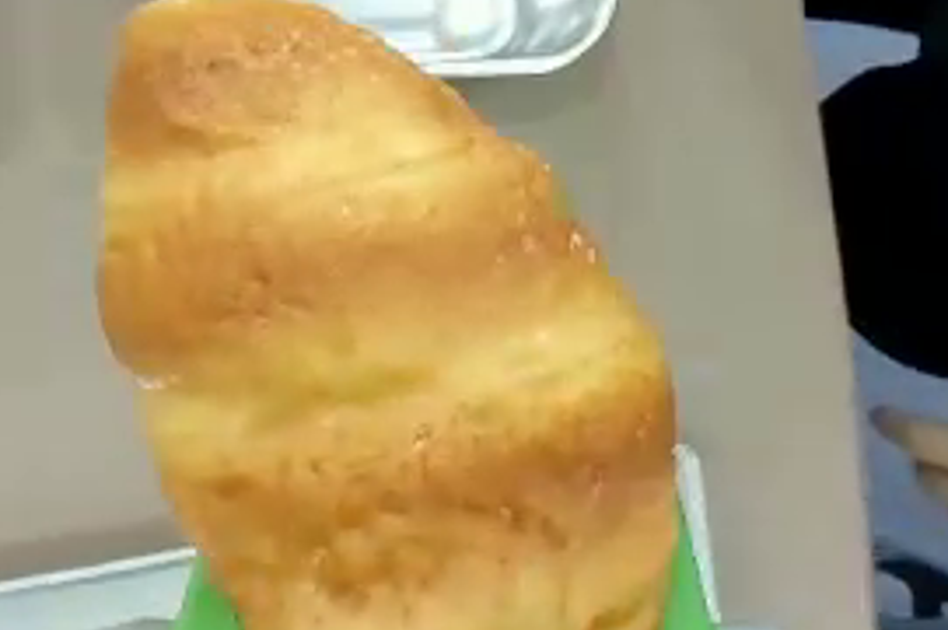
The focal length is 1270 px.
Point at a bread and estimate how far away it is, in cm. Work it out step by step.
Pixel: (407, 393)
Endpoints: (199, 548), (668, 395)
Apparent span = √((668 - 199)² + (548 - 395)²) = 493 px
True span ≈ 4.5 cm
Distance from the camera = focal length × true span / apparent span = 1270 × 4.5 / 493 = 11.6 cm
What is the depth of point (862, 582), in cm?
47.2
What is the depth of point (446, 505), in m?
0.104
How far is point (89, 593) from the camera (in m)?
0.364
